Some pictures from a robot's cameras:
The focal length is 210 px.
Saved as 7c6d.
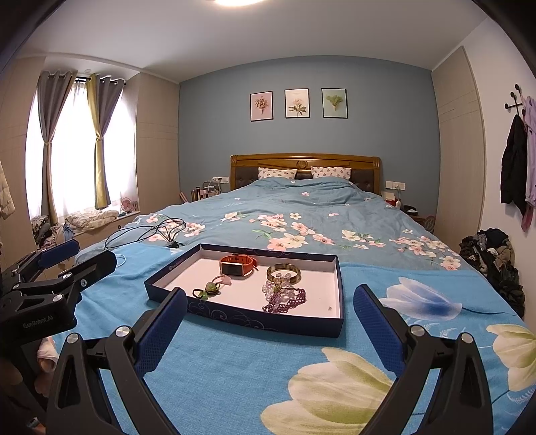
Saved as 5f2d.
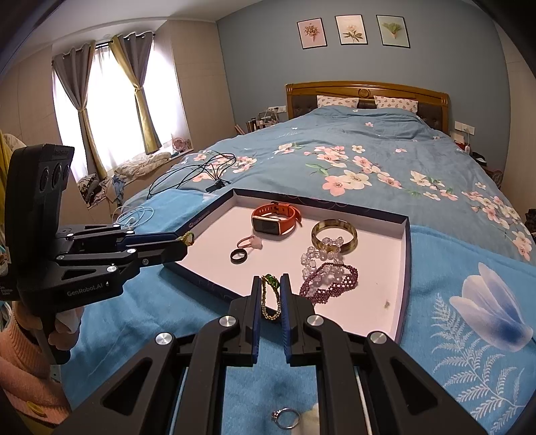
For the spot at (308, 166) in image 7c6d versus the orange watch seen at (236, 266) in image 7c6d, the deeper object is the spot at (308, 166) in image 7c6d.
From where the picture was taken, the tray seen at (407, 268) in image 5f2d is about 7 in away.
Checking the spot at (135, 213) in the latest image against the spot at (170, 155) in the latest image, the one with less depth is the spot at (135, 213) in the latest image.
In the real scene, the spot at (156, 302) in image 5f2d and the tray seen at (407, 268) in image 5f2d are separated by 11 in, point to point.
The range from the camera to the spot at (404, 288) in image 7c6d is 12 in.
